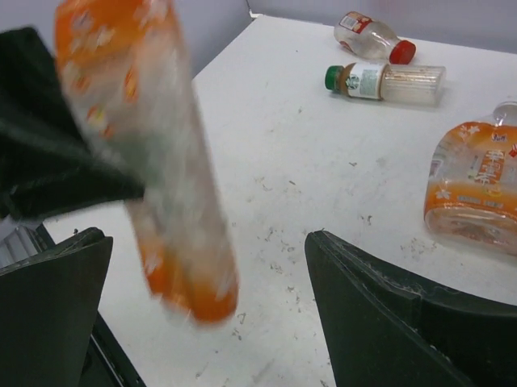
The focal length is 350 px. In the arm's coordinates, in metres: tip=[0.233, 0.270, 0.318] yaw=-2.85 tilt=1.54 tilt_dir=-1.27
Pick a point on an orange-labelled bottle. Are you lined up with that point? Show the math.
Orange-labelled bottle: at (119, 46)
Going straight down, the gripper lands at: (225, 257)
Error right in the image ≈ -0.014 m
Error up in the image ≈ 0.064 m
Image right, in the arm's axes = (cos(yaw), sin(yaw)) = (cos(-2.85), sin(-2.85)) = (-0.958, -0.287)
Image up, in the arm's axes = (-sin(yaw), cos(yaw)) = (0.287, -0.958)
Move = error right * image right + error up * image up = -0.014 * (-0.958, -0.287) + 0.064 * (0.287, -0.958) = (0.032, -0.057) m
Goal = tip + move = (0.233, 0.270) + (0.032, -0.057) = (0.265, 0.213) m
Length of the move = sqrt(0.032^2 + (-0.057)^2) = 0.065 m
Lined up (within 0.02 m)? 0.065 >= 0.02, so no
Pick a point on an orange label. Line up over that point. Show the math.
Orange label: at (507, 185)
Going straight down, the gripper lands at: (225, 257)
Error right in the image ≈ 0.225 m
Error up in the image ≈ 0.147 m
Image right, in the arm's axes = (cos(yaw), sin(yaw)) = (cos(-2.85), sin(-2.85)) = (-0.958, -0.287)
Image up, in the arm's axes = (-sin(yaw), cos(yaw)) = (0.287, -0.958)
Move = error right * image right + error up * image up = 0.225 * (-0.958, -0.287) + 0.147 * (0.287, -0.958) = (-0.173, -0.205) m
Goal = tip + move = (0.233, 0.270) + (-0.173, -0.205) = (0.060, 0.065) m
Length of the move = sqrt((-0.173)^2 + (-0.205)^2) = 0.268 m
Already lined up (within 0.02 m)? 0.268 >= 0.02, so no
